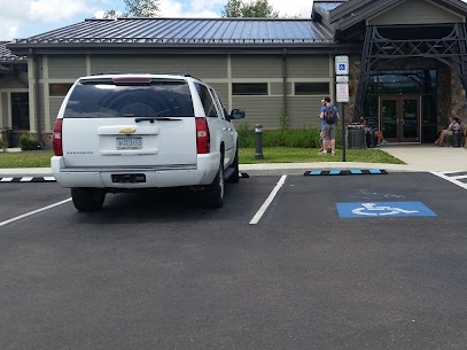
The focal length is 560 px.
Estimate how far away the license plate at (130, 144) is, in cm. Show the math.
Opposite edges: (116, 143), (142, 143)
Real size ≈ 35.5 cm
Apparent size = 142 - 116 = 26 px
Distance = focal length * real size / apparent size = 560 * 35.5 / 26 = 764.6 cm
